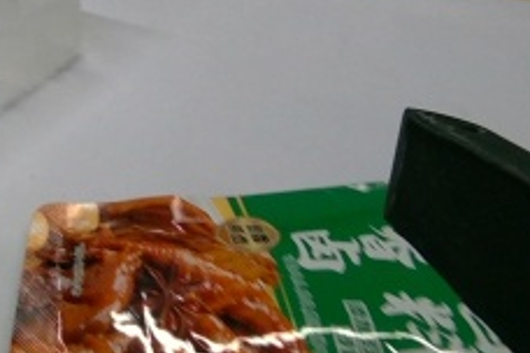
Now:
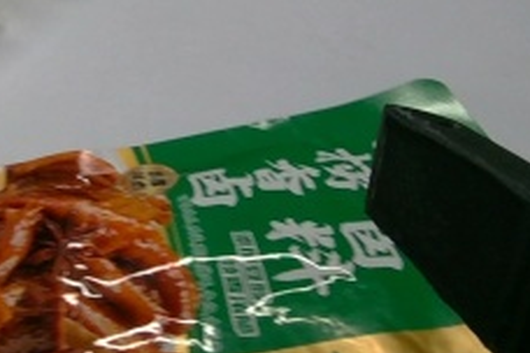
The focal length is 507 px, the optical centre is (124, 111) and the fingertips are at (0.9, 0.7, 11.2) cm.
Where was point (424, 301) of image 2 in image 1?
out of view
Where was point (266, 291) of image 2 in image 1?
out of view
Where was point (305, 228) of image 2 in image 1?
[421, 305]
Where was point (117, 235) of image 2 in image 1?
[223, 291]
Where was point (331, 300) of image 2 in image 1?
out of view
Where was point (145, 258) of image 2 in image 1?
[255, 320]
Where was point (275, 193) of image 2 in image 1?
[385, 264]
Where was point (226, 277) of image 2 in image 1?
[342, 350]
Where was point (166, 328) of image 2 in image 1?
out of view
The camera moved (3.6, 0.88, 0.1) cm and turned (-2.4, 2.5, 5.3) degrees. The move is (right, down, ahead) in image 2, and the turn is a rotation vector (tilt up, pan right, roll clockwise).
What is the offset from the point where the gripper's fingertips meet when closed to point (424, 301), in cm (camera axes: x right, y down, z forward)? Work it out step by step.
Same point in image 1: out of view, so can't triangulate
Depth ≈ 15.7 cm
Right of the camera ≈ 9.4 cm
Down from the camera ≈ 6.0 cm
From the fingertips = (right, down, depth) - fingertips = (9.4, 6.0, 15.7) - (0.9, 0.7, 11.2) = (8.5, 5.3, 4.5) cm
Between the fingers? no
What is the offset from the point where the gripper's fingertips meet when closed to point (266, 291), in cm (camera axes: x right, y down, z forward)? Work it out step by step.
Same point in image 1: out of view, so can't triangulate
Depth ≈ 16.4 cm
Right of the camera = (x - centre x) * depth / focal length = (266 - 124) * 16.4 / 507 = 4.6 cm
Down from the camera = (y - centre y) * depth / focal length = (291 - 111) * 16.4 / 507 = 5.8 cm
From the fingertips = (right, down, depth) - fingertips = (4.6, 5.8, 16.4) - (0.9, 0.7, 11.2) = (3.7, 5.1, 5.2) cm
Between the fingers? no
